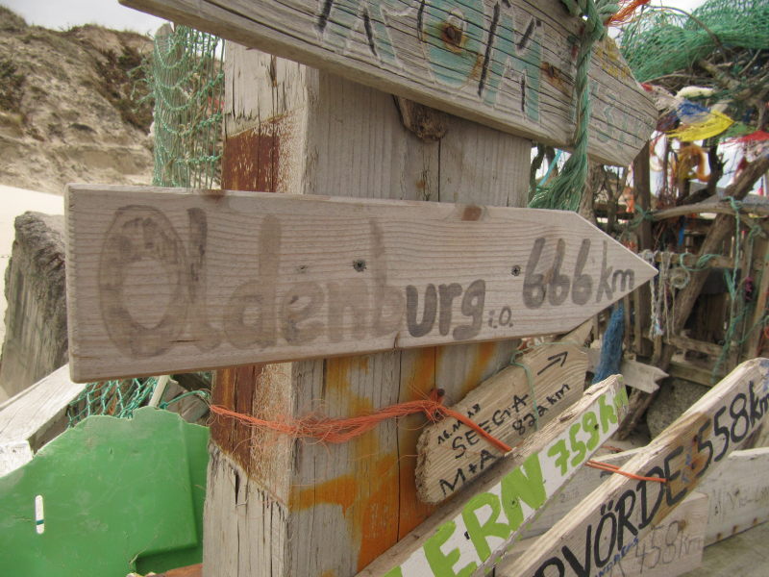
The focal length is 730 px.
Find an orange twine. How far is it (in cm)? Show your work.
Position in the image: (380, 415)
Edges: (210, 408), (664, 481)
Span in the image = sqrt((664 - 210)**2 + (481 - 408)**2) = 460 px
Actual span ~ 48.5 cm
Depth = focal length * actual span / span in the image = 730 * 48.5 / 460 = 77.0 cm
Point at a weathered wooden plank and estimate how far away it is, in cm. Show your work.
Position in the image: (317, 276)
Edges: (67, 281), (654, 271)
Span in the image = sqrt((654 - 67)**2 + (281 - 271)**2) = 587 px
Actual span ~ 55.4 cm
Depth = focal length * actual span / span in the image = 730 * 55.4 / 587 = 68.9 cm
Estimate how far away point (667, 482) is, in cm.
99.9
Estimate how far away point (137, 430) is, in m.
1.130
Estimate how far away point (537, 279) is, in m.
0.828
